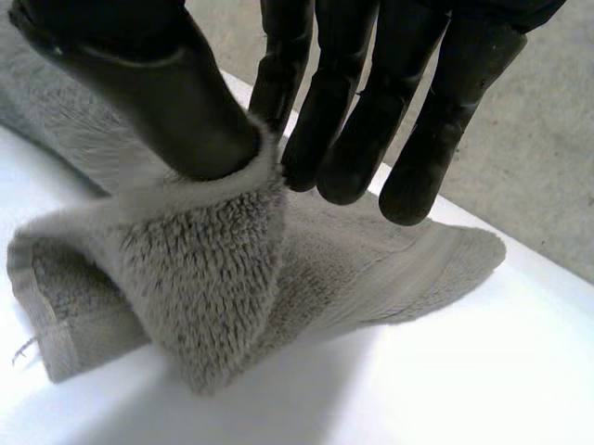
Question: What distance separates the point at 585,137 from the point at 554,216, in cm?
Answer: Around 11.9 cm.

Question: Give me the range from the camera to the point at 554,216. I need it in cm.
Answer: Around 54.9 cm.

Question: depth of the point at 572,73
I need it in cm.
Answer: Around 50.3 cm.

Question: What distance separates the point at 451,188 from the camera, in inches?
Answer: Around 24.0 in.

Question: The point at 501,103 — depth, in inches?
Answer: Around 21.7 in.

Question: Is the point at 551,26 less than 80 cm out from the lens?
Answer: Yes.

